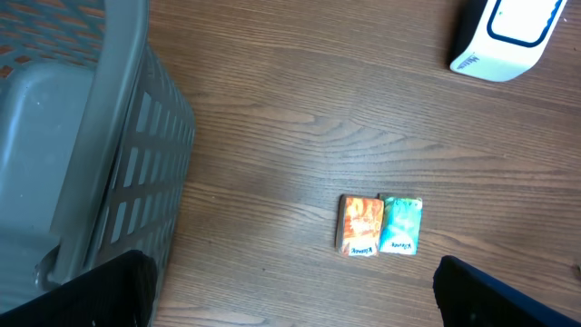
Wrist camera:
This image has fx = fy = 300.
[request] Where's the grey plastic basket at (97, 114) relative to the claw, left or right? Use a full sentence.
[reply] To grasp the grey plastic basket, the jaws have to slide left.
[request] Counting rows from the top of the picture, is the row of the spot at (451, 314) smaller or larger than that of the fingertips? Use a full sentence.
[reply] The row number is larger for the spot at (451, 314).
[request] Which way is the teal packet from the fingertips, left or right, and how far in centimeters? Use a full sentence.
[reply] The lateral offset of the teal packet from the gripper fingertips is 14.2 cm to the right.
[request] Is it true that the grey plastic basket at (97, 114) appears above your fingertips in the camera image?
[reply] Yes.
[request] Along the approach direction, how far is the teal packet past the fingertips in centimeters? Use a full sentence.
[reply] Depth-wise, along the approach, the teal packet lies in front of the fingers by 24.1 cm.
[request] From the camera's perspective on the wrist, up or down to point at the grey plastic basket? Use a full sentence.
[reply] In this camera frame, the fingers aim at the grey plastic basket once they move up.
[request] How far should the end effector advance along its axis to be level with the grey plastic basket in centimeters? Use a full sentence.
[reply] Moving straight along its axis, the tool tip reaches the level of the grey plastic basket after 4.1 cm.
